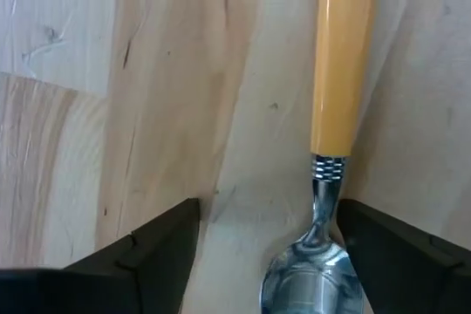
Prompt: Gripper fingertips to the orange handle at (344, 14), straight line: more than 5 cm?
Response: yes

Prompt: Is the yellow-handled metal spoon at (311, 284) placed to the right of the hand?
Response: yes

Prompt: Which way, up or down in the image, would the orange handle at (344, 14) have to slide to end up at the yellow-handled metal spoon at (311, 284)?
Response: down

